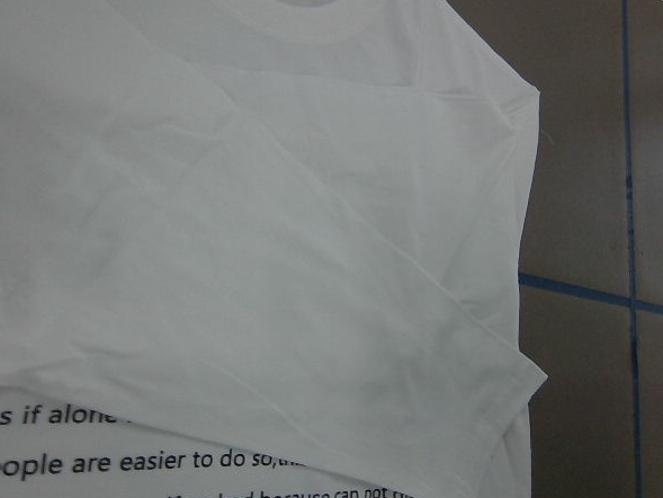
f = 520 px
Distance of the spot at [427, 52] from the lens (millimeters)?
416 mm from the camera.
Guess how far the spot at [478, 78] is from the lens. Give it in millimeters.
It's about 446 mm away.
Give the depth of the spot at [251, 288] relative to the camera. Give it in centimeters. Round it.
Depth: 31 cm.
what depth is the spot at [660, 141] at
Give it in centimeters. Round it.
62 cm from the camera.
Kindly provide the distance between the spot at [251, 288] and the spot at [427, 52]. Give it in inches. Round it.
My estimate is 10 in.
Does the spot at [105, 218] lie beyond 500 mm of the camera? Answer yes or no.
No.
